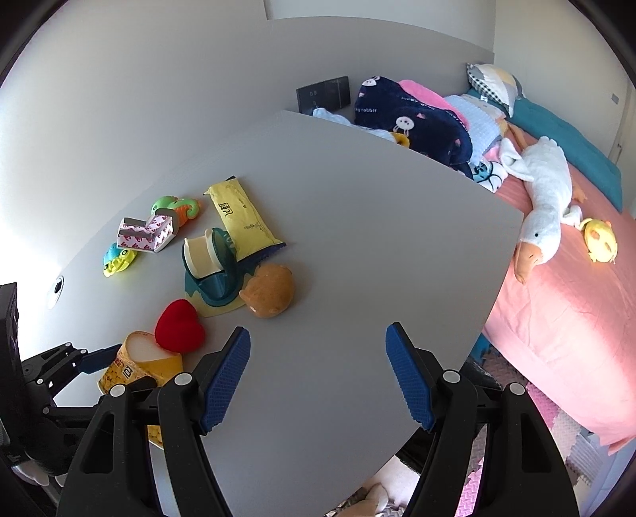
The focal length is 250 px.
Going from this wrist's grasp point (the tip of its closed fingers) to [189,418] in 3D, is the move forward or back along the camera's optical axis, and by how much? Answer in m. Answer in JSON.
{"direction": "back", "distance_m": 0.074}

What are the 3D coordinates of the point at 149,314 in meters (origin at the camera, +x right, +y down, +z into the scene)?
(-0.172, 0.048, 0.205)

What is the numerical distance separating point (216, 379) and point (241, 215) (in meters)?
0.187

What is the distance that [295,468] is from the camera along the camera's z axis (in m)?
0.128

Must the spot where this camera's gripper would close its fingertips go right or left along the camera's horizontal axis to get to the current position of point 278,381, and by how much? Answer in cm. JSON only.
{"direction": "left", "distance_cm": 3.0}

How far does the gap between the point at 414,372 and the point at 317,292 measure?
5.18 inches

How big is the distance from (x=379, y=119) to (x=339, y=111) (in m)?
0.127

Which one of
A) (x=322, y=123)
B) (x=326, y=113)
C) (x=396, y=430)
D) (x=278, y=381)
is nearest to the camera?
(x=396, y=430)

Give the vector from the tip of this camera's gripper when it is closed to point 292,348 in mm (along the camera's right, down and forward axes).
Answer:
(-20, 26, 50)

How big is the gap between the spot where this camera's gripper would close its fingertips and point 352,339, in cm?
5.9

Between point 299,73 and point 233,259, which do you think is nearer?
point 233,259

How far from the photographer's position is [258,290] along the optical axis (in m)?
0.175

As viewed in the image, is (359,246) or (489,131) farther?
(489,131)

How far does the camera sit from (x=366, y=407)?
150mm

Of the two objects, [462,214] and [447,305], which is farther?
[462,214]

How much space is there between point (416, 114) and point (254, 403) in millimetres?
580

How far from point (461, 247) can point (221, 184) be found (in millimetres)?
281

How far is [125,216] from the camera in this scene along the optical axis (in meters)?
0.308

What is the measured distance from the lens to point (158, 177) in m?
0.352

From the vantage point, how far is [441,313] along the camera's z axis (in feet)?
0.598

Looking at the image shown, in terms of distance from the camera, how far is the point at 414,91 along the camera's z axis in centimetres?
45.9

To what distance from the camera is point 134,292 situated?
0.727 feet

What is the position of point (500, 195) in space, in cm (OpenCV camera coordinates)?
(62.1, -24.7, 63.1)

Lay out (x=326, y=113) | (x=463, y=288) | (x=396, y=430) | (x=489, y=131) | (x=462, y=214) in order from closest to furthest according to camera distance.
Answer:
(x=396, y=430) → (x=463, y=288) → (x=462, y=214) → (x=326, y=113) → (x=489, y=131)

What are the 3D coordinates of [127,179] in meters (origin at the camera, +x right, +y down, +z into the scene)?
(-0.326, -0.151, 0.306)

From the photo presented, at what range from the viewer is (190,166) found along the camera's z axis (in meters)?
0.354

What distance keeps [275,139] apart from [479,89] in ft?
5.274
